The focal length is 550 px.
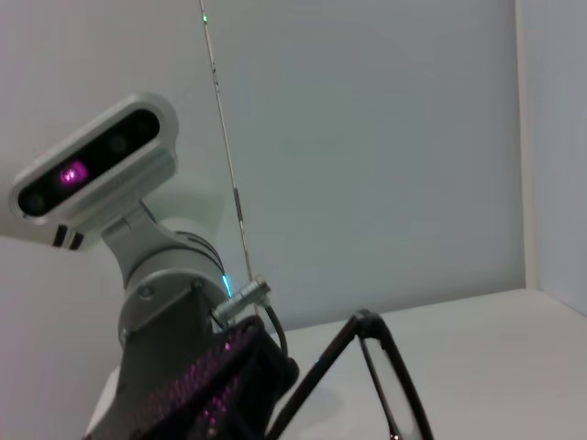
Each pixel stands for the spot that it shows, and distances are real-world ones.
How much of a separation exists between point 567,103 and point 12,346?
71.0 centimetres

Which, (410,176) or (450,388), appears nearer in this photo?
(450,388)

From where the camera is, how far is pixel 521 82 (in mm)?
708

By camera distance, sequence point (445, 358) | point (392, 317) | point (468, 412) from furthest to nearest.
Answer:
1. point (392, 317)
2. point (445, 358)
3. point (468, 412)

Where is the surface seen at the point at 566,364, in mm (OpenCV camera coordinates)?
(289, 155, 608)

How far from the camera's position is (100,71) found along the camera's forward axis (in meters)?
0.609

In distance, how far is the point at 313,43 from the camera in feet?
2.103

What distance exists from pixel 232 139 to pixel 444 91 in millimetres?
268

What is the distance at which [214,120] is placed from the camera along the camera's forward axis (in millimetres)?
644

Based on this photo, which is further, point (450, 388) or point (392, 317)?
point (392, 317)

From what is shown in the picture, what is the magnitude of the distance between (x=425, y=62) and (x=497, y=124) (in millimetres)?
129

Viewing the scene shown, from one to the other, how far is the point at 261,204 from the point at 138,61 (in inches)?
8.41

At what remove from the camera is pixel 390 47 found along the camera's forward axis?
0.660 metres

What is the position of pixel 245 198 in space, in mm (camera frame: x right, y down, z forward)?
(-66, -28, 677)

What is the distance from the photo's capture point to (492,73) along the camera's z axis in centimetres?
69.4

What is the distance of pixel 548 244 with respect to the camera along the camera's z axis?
728 millimetres

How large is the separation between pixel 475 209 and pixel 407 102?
0.584ft

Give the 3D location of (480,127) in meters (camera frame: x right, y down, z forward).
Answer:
(0.230, -0.120, 0.712)

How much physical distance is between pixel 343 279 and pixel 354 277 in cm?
1.5

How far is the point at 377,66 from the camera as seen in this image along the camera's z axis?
663 millimetres

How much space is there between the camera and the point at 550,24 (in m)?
0.634

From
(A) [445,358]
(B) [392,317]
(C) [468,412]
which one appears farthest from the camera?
(B) [392,317]
